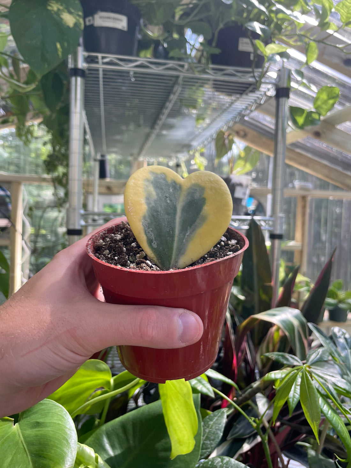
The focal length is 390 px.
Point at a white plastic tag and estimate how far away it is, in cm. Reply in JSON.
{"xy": [111, 20], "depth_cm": 90.4}
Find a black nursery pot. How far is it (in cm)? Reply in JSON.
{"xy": [235, 48], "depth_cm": 98.6}
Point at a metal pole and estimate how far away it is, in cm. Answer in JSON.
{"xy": [279, 175], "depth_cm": 100.3}
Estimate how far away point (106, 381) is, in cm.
62.4
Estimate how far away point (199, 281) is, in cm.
46.4
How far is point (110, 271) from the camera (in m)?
0.464
